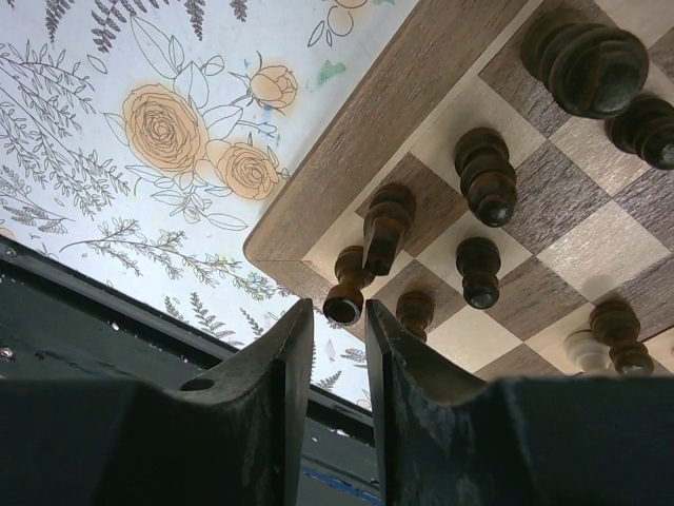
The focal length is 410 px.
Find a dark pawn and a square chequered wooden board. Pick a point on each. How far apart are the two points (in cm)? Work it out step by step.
Dark pawn: at (478, 258), depth ≈ 14.3 cm
Square chequered wooden board: at (588, 237), depth ≈ 14.0 cm
Gap in the image plane ≈ 3.8 cm
Depth gap = 14.3 - 14.0 = 0.3 cm
Straight-line distance = sqrt(gap in the image plane^2 + depth gap^2) = sqrt(3.8^2 + 0.3^2) = 3.8 cm
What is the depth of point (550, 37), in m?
0.098
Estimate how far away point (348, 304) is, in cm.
13.9
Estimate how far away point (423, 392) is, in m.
0.067
